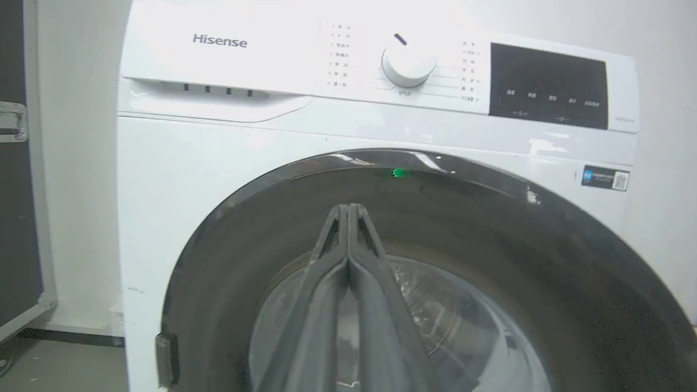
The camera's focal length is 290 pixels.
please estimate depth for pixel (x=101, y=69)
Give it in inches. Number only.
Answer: 28.4
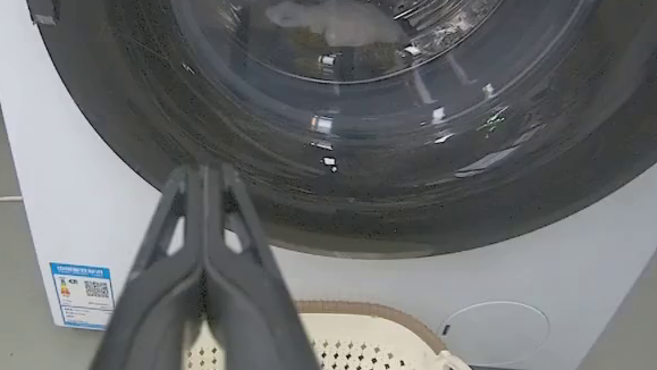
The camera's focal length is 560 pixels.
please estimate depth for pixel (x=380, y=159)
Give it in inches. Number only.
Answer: 18.4
